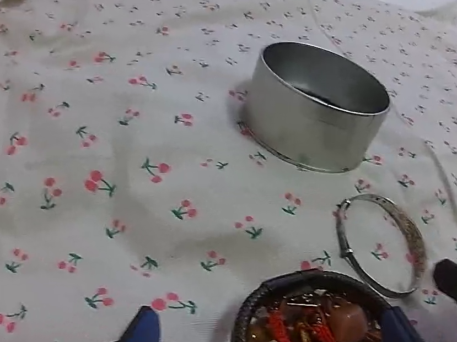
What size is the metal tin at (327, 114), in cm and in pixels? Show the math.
Physical size ≈ 8.8 cm
Endpoints: (251, 80), (375, 135)
Apparent size = sqrt((375 - 251)^2 + (135 - 80)^2) = 136 px
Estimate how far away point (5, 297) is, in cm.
12.2
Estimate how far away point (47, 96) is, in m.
0.173
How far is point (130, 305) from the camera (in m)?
0.133
